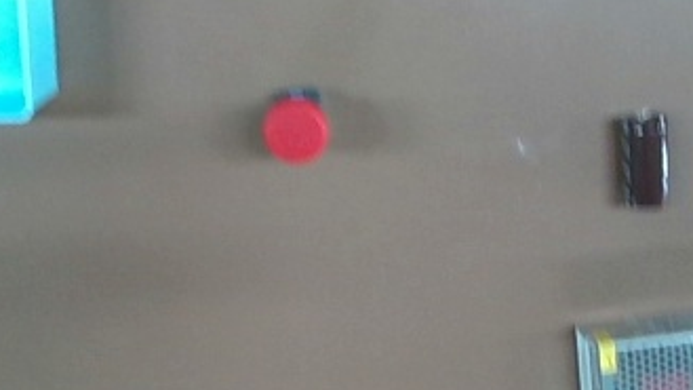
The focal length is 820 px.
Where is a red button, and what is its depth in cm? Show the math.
Pixel: (295, 131)
Opposite edges: (264, 130), (329, 130)
Apparent span = 329 - 264 = 65 px
Actual span ≈ 3.9 cm
Distance = focal length × actual span / apparent span = 820 × 3.9 / 65 = 49.2 cm
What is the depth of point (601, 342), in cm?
54.8
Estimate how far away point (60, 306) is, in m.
0.575
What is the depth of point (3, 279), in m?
0.572
